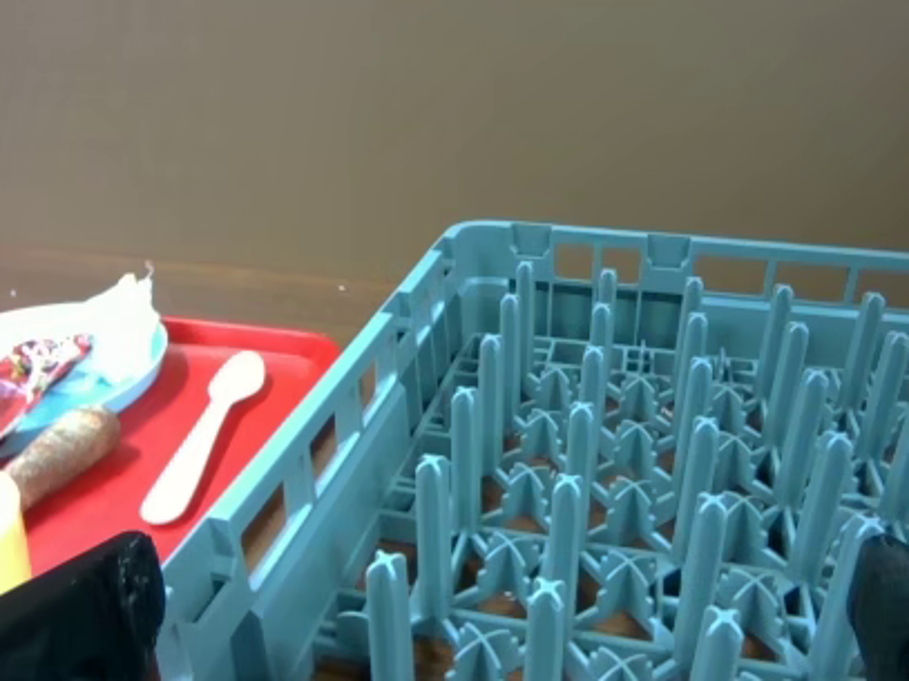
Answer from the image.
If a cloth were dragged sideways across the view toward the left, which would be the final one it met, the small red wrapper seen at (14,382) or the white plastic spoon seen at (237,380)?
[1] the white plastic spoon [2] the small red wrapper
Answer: [2] the small red wrapper
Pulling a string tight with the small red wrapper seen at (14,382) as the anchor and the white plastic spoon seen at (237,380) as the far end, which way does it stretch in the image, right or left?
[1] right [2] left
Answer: [1] right
